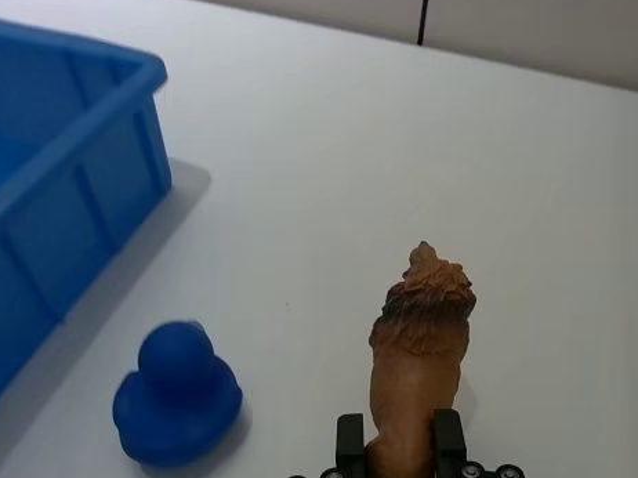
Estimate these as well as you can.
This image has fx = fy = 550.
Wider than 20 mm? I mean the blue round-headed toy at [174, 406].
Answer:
yep
